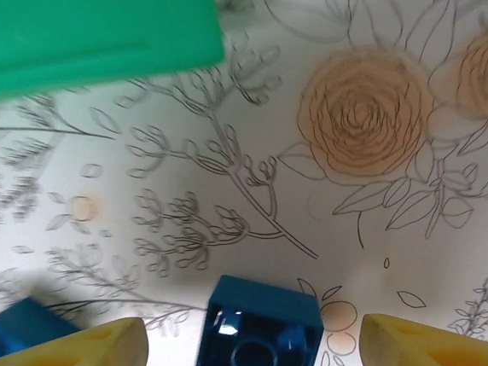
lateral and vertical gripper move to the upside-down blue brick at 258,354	Right: 1 millimeter and down: 8 millimeters
